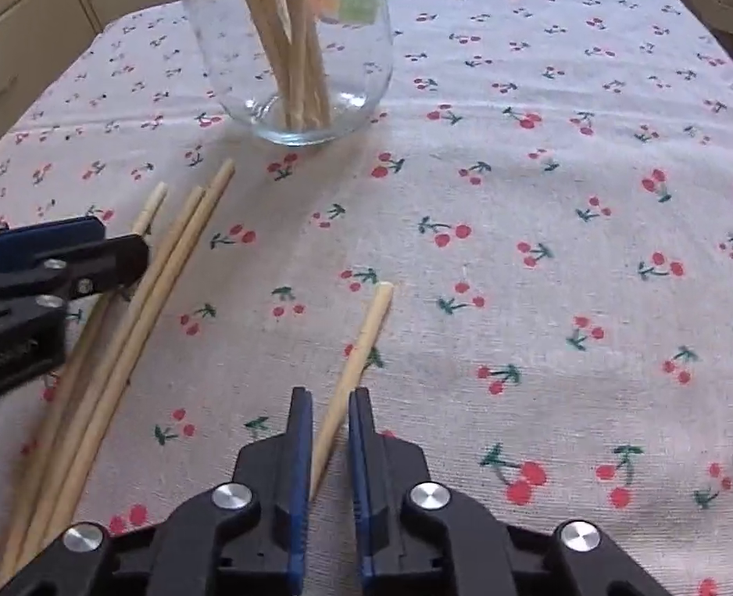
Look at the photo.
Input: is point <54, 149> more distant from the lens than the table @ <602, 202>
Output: Yes
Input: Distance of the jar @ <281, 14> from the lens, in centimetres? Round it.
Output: 16 cm from the camera.
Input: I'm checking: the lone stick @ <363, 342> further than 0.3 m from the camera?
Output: No
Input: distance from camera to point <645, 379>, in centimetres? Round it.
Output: The camera is 12 cm from point <645, 379>.
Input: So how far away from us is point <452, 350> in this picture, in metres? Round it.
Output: 0.14 m.
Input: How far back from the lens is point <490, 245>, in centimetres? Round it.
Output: That's 16 cm.
